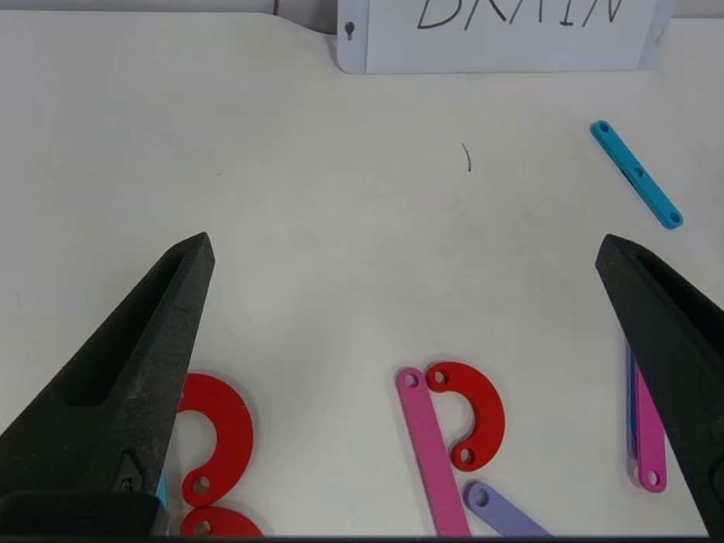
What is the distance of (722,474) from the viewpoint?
8.0cm

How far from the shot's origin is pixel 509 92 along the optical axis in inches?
17.78

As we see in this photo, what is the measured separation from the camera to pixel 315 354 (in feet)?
1.034

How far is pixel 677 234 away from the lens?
43.0 centimetres

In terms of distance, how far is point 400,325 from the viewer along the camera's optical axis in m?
0.336

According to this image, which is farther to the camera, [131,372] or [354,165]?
[354,165]

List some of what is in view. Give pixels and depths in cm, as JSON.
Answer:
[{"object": "purple strip", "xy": [497, 513], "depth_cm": 30.0}, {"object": "blue strip", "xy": [635, 175], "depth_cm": 43.7}, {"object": "white table", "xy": [69, 147], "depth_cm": 33.1}, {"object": "red curve", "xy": [492, 415], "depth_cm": 32.1}, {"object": "pink strip", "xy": [431, 450], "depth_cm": 30.2}, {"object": "white card", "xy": [504, 32], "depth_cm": 43.1}]

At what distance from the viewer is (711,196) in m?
0.460

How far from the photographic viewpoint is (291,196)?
1.164 ft

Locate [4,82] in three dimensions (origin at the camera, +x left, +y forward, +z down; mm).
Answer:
(243, 338, -128)

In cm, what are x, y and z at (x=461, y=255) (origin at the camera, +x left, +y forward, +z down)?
(-7.4, 37.0, -1.2)

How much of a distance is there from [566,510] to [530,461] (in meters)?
0.037

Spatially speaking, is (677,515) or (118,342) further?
(677,515)

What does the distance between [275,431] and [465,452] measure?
11.9 centimetres

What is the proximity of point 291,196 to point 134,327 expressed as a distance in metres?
0.274

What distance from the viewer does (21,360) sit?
0.902 feet

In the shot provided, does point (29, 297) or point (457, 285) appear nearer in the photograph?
point (29, 297)

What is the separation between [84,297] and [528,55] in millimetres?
413
